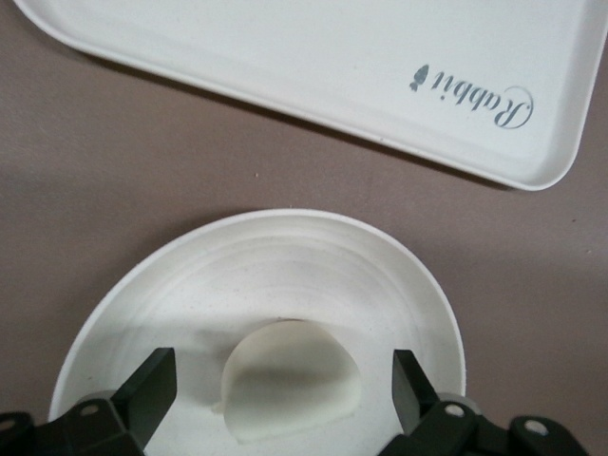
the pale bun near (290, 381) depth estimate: 16.7 cm
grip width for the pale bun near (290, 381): 6.4 cm
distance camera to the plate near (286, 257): 18.2 cm
